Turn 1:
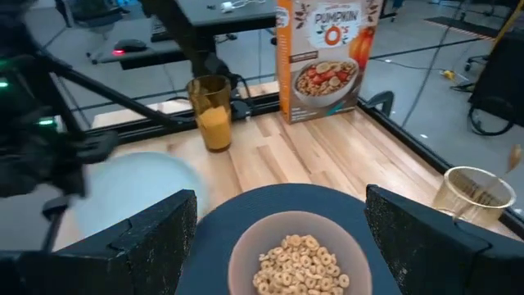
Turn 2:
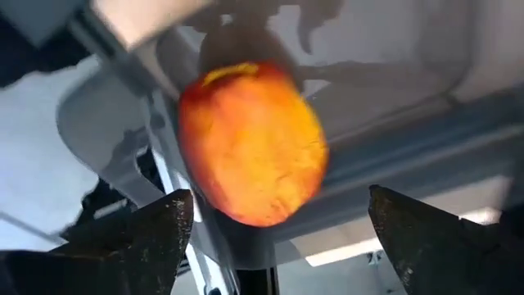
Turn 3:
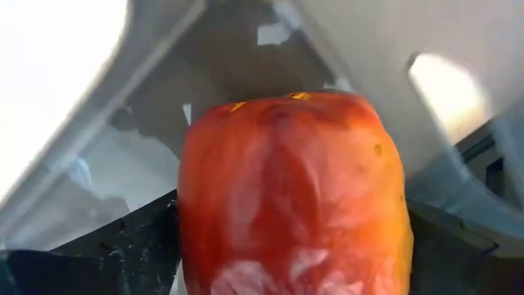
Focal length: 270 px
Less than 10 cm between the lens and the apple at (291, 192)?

Yes

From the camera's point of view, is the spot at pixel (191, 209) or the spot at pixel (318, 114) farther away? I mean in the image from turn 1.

spot at pixel (318, 114)

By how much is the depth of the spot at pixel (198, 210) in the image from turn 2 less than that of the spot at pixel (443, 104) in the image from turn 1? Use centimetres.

211.8

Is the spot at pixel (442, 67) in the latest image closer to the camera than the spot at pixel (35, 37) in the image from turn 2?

Yes

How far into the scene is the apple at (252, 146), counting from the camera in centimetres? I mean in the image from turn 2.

12.2

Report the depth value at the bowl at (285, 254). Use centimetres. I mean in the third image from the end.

38.4

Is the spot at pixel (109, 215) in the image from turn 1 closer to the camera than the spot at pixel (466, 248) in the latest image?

No

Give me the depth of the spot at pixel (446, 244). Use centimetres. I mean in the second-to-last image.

6.9

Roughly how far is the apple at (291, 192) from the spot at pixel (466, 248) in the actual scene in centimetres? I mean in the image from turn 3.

4.5

